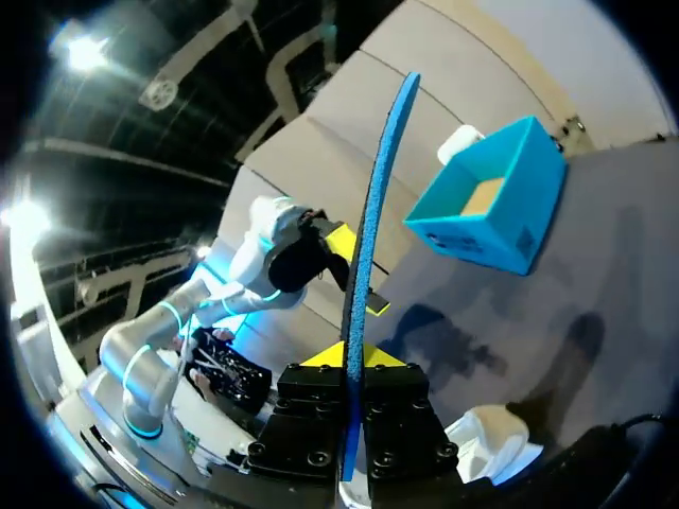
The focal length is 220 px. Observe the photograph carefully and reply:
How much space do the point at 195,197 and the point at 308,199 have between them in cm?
442.0

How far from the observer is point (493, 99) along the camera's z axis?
1.24 metres

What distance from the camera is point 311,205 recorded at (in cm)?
155.0

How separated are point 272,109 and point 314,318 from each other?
5024 mm

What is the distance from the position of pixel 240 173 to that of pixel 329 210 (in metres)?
0.77

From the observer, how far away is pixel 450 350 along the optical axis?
35.8 centimetres

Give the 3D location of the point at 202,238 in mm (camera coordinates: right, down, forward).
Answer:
(-3938, -593, 4799)

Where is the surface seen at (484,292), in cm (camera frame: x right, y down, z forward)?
(25.1, 6.0, 37.6)

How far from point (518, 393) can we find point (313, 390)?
0.28 meters

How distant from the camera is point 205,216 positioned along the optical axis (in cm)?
469.1

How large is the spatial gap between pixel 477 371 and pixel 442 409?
0.08m

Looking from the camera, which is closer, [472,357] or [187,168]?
[472,357]

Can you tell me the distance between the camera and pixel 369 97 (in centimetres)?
149.7

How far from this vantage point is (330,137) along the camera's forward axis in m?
1.66

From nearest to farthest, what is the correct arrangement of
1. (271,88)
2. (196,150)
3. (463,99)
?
1. (463,99)
2. (196,150)
3. (271,88)

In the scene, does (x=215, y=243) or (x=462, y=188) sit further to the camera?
(x=215, y=243)

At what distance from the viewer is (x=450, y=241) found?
461mm

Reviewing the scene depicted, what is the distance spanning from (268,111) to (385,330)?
18.584 feet

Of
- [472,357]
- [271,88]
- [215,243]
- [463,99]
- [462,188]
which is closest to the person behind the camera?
[472,357]

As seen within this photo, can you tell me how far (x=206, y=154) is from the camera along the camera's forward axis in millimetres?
3635

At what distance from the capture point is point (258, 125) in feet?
14.10

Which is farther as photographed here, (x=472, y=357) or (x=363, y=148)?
(x=363, y=148)

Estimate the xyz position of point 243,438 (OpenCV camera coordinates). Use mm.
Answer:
(-1335, 2141, 1800)
